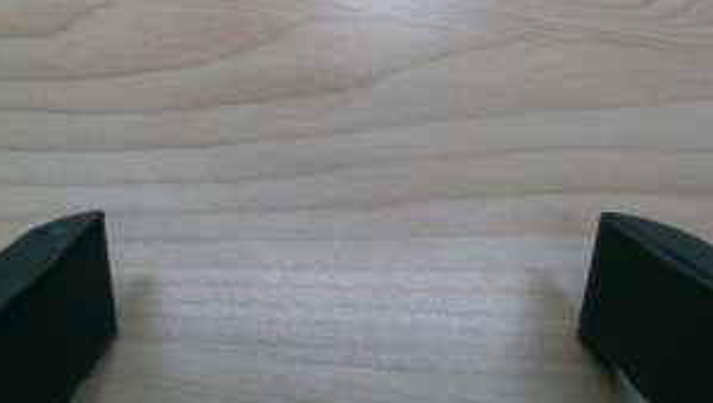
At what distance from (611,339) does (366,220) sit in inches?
1.88

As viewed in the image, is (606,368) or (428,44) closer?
(606,368)

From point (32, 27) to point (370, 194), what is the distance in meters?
0.10

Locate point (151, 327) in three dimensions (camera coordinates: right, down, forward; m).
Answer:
(-0.039, 0.024, 0.094)

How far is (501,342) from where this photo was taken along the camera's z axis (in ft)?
0.33

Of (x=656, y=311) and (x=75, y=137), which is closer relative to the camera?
(x=656, y=311)

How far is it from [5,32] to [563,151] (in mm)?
140

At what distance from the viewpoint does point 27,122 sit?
0.11m

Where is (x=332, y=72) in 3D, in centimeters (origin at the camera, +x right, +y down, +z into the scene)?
(-0.6, -3.1, 12.6)

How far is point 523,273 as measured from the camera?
10.6cm

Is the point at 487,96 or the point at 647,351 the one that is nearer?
the point at 647,351

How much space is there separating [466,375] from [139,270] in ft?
0.21

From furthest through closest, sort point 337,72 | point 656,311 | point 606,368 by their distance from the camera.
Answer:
point 337,72 → point 606,368 → point 656,311

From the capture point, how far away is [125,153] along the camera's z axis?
11.0 centimetres

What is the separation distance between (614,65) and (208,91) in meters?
0.10

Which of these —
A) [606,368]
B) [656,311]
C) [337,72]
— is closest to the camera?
[656,311]

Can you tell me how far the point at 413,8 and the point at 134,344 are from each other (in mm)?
106

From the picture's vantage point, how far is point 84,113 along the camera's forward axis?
115 millimetres

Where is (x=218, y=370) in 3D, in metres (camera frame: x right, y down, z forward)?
(-0.025, 0.031, 0.092)

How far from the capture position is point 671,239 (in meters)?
0.08

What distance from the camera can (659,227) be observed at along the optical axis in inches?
3.25

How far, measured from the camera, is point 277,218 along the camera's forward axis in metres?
0.11

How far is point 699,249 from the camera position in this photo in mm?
76
